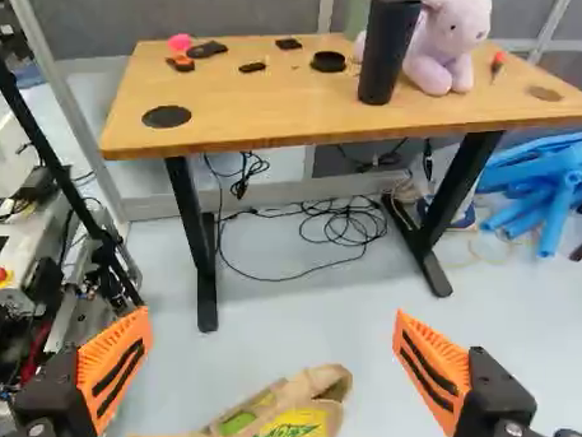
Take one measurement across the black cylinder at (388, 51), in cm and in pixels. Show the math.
True span ≈ 7.7 cm
Edge pixels: (364, 47), (405, 54)
Span in pixels = √((405 − 364)² + (54 − 47)²) = 42 px
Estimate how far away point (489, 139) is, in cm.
83.3
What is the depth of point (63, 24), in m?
0.857
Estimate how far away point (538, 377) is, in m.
0.948
